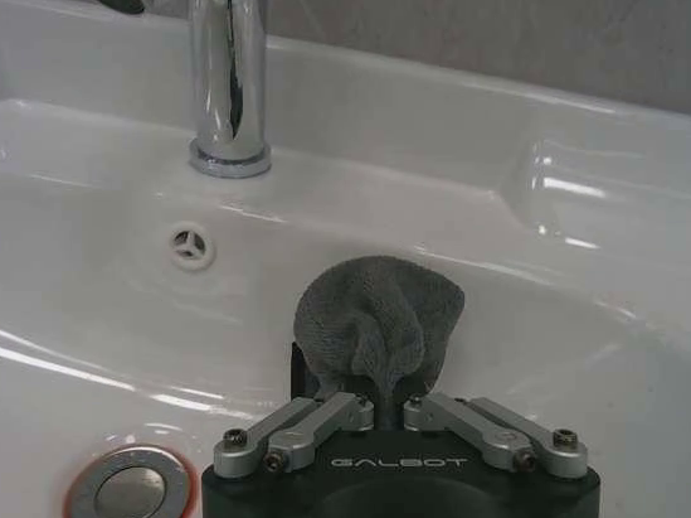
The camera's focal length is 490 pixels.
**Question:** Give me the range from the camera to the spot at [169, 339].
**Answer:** About 29.6 centimetres

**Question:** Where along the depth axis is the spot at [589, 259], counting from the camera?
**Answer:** About 27.8 centimetres

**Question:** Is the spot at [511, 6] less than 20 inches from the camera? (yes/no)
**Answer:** Yes

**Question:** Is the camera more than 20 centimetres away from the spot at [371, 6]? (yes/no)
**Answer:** Yes

